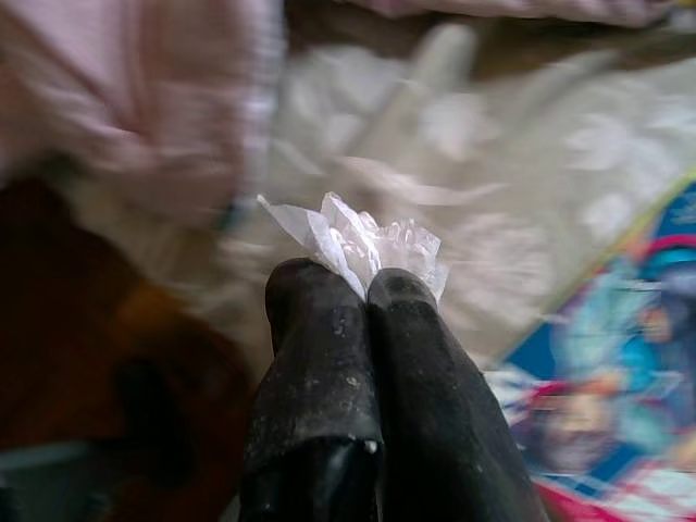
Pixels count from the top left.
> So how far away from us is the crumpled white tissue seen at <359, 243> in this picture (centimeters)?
approx. 9.8cm
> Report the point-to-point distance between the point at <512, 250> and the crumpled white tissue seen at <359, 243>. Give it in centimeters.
approx. 18.3cm
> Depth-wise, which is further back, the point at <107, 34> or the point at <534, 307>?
the point at <534, 307>
